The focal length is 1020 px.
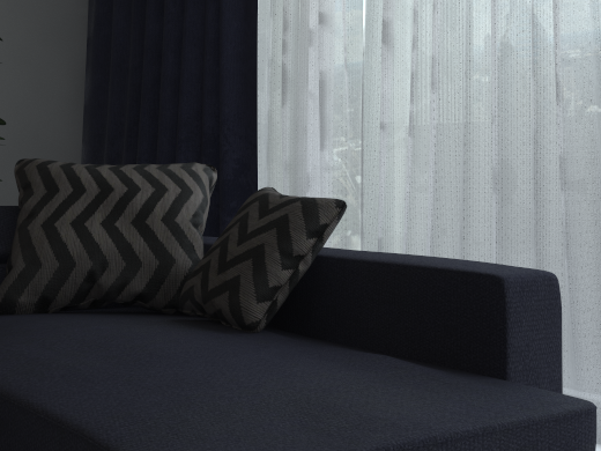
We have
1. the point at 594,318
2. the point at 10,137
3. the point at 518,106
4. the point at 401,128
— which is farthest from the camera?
the point at 10,137

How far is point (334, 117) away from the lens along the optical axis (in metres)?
3.61

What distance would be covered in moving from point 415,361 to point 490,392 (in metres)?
0.37

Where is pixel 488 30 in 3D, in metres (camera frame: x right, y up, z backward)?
(0.57, 0.58, -3.02)

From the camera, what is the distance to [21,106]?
506 centimetres

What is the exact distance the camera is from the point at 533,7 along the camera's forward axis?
280 cm

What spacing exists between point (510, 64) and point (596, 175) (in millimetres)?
430

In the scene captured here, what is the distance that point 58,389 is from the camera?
6.24 feet

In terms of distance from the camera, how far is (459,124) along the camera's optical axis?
3117 mm

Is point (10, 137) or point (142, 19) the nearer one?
point (142, 19)

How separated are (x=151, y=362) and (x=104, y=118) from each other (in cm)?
321

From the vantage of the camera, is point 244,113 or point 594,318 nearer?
point 594,318

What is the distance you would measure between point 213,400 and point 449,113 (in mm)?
1606

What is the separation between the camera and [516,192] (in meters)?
2.91

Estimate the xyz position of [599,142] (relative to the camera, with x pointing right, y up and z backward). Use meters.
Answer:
(0.79, 0.22, -2.67)

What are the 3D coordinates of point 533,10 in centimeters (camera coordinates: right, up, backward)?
(66, 60, -280)

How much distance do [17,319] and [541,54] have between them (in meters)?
1.55

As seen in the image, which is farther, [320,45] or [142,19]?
[142,19]

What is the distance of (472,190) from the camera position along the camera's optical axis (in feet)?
9.98

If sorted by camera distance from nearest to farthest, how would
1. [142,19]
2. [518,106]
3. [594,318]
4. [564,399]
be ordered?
[564,399] → [594,318] → [518,106] → [142,19]

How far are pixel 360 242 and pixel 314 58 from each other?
710 mm

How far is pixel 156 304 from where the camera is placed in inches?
114

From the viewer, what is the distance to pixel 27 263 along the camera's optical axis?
2.87 m
